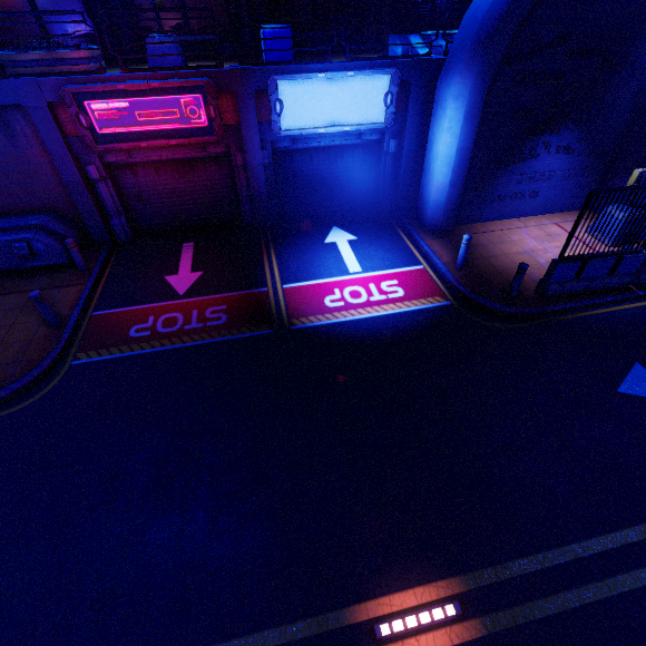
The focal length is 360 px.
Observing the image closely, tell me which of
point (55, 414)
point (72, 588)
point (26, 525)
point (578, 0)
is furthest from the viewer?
point (578, 0)

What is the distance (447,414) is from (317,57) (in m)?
13.8

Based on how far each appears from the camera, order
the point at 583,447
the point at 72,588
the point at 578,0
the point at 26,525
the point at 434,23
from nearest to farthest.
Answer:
the point at 72,588 < the point at 26,525 < the point at 583,447 < the point at 578,0 < the point at 434,23

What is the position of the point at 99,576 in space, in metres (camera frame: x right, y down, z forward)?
(-3.25, 3.69, 5.34)

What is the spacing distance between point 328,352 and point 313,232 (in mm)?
5738

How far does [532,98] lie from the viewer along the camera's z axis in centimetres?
989

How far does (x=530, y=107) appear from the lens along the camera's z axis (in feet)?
33.0

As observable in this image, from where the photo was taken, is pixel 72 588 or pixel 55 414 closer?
pixel 72 588

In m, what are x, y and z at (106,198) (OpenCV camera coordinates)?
(-6.91, -3.99, 11.35)

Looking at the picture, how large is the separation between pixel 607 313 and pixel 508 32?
24.3ft

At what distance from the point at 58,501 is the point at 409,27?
19.6m

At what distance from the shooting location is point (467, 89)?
359 inches

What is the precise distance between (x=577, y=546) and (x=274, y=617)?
4565 millimetres

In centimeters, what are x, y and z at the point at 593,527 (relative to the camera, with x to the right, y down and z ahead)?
(422, 318, 562)

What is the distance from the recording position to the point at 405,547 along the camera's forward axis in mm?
5497

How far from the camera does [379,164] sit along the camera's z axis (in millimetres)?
12720

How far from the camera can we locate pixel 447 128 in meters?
9.92

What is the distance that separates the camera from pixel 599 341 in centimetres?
845

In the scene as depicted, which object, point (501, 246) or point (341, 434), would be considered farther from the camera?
point (501, 246)

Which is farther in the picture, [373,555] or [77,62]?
[77,62]

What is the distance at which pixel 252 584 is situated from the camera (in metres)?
5.23

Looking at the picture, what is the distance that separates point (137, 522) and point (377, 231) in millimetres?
10514

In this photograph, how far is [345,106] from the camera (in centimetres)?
1038
